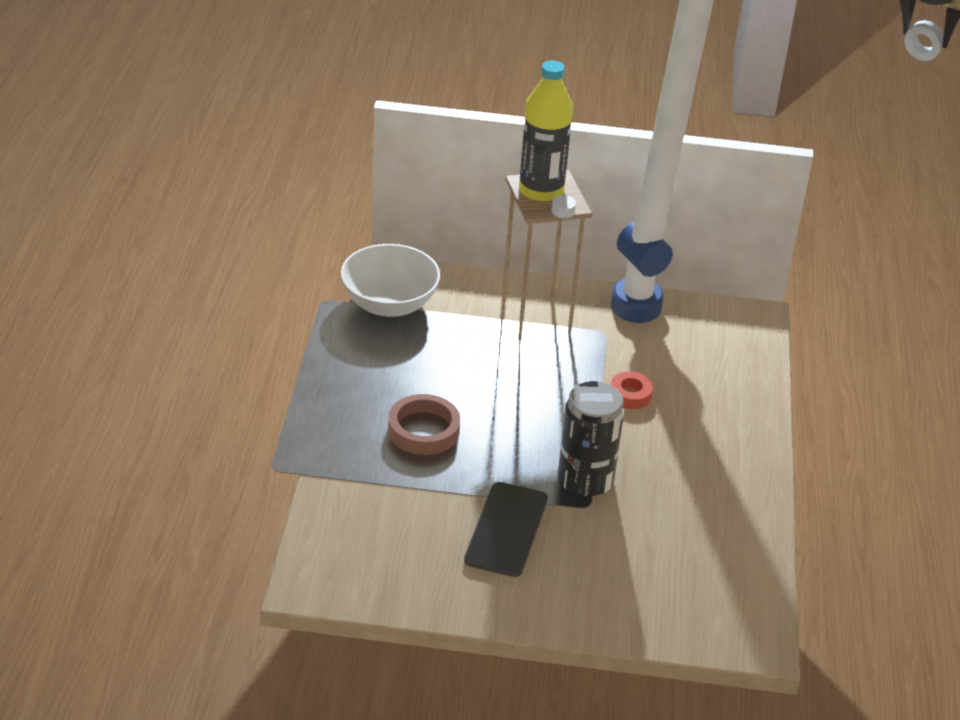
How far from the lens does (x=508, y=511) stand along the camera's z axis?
7.681 ft

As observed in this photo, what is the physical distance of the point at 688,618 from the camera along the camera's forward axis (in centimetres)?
222.6

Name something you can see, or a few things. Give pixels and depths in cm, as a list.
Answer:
- jar [590,438]: 231.1 cm
- cap [563,206]: 248.5 cm

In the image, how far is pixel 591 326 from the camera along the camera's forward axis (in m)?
2.671

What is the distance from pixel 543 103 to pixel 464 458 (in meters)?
0.496

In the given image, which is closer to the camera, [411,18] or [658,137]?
[658,137]

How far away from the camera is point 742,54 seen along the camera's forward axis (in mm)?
4543

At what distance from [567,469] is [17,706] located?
1200 mm

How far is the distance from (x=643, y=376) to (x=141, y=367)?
4.917ft

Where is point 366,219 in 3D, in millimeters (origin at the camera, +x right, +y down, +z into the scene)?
(-267, -330, 4183)

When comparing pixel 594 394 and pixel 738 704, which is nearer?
pixel 594 394

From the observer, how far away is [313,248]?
408.2 cm

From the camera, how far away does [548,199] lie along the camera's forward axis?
2521 mm

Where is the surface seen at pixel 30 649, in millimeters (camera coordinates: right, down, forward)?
(-787, 507, 3119)

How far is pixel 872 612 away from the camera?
10.842ft

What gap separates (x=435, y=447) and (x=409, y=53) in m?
2.552

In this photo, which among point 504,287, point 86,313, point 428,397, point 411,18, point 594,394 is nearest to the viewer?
point 594,394

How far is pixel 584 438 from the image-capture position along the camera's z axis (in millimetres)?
2313
